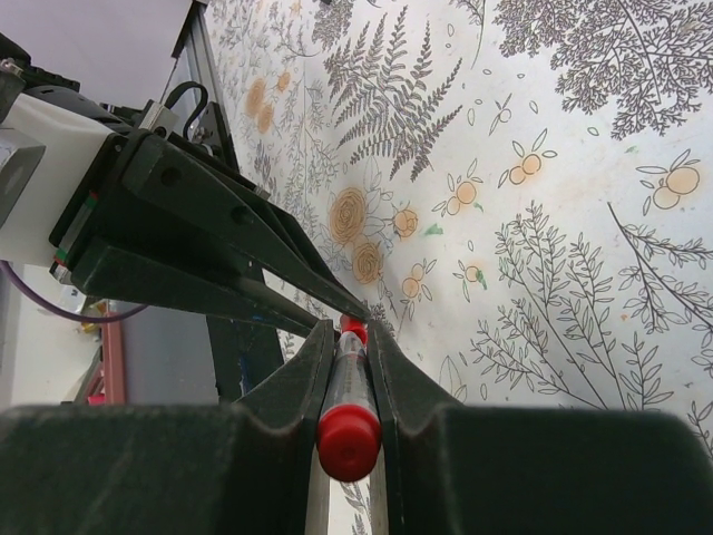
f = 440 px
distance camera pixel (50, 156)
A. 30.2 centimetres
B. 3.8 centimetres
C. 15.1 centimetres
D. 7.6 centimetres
C.
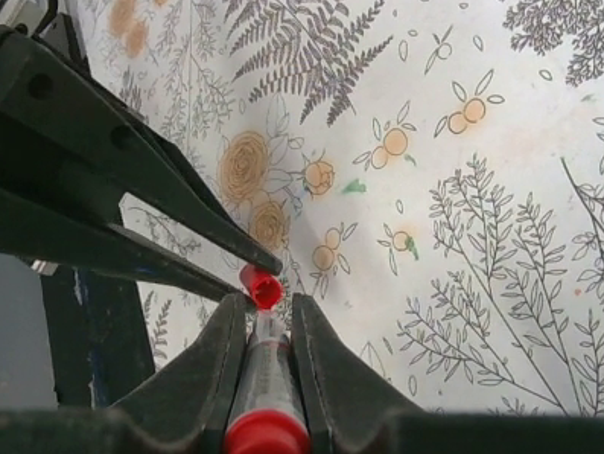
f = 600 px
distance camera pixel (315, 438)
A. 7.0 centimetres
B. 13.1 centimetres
A.
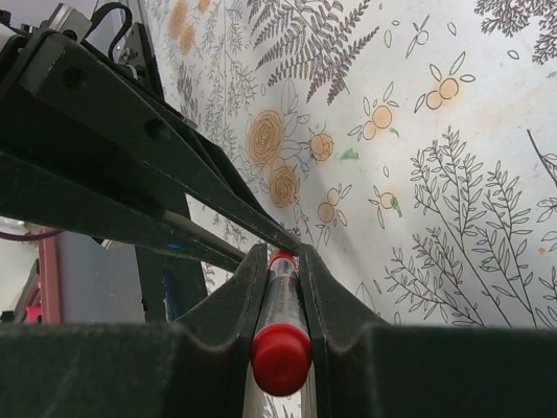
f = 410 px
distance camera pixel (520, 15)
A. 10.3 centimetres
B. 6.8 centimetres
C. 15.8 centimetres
C.
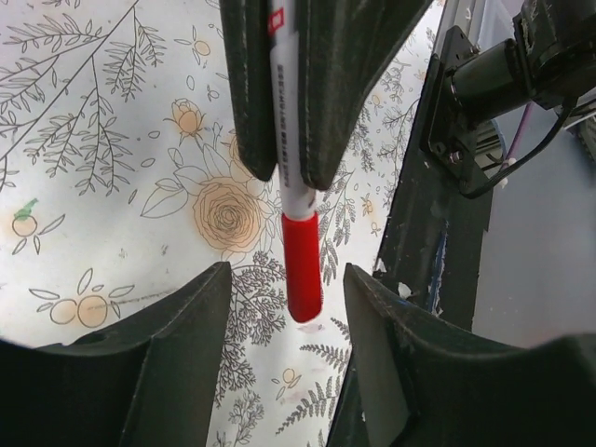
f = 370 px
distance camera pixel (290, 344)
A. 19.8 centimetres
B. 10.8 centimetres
A.
